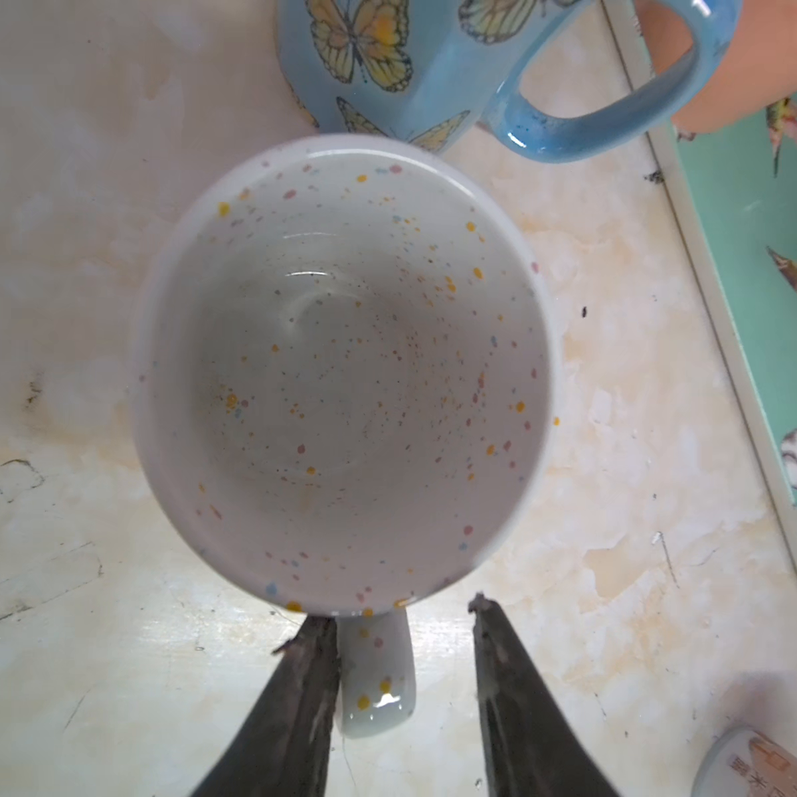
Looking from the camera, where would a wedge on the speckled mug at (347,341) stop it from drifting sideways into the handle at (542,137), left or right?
right
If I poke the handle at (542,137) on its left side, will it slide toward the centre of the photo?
no
